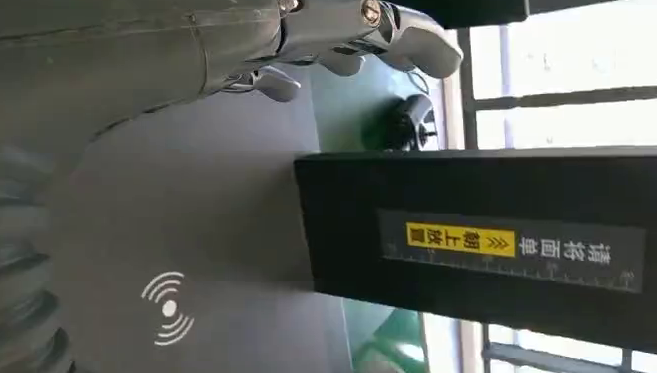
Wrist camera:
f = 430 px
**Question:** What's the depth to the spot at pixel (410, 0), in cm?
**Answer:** 45.3

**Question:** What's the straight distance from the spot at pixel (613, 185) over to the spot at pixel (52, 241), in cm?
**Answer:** 33.0

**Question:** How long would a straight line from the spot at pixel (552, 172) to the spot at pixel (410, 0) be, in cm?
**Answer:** 26.5

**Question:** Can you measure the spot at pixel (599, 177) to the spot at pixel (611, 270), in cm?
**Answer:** 6.4

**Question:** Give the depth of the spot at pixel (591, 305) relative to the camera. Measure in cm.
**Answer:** 28.4

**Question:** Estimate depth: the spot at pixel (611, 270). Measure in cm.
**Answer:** 27.1

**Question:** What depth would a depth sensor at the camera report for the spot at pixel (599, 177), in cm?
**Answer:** 26.3

